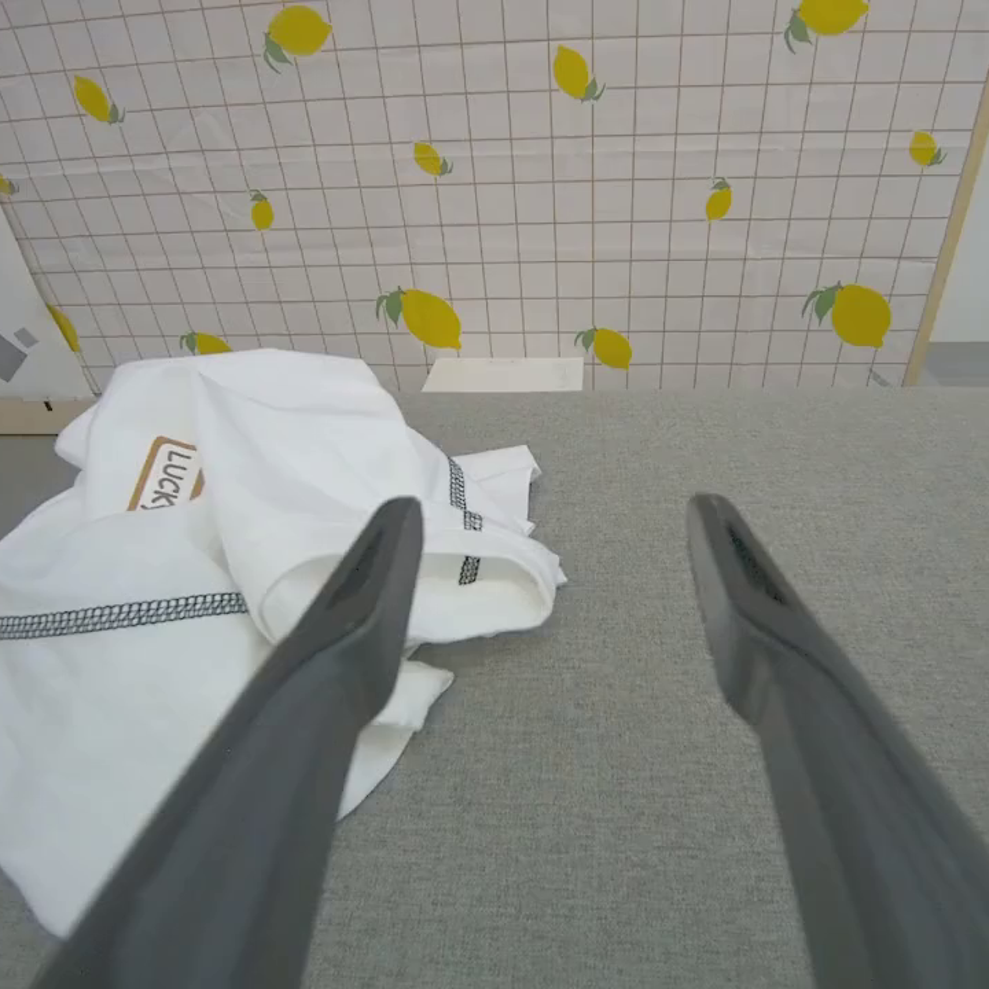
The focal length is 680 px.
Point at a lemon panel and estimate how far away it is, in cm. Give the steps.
Pixel: (614, 206)
Edges: (6, 196), (967, 196)
Apparent size = 967 - 6 = 961 px
Physical size ≈ 124.3 cm
Distance = focal length · physical size / apparent size = 680 · 124.3 / 961 = 88.0 cm
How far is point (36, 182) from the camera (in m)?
0.88
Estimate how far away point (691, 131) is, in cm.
78.7
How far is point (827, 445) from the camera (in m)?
0.38
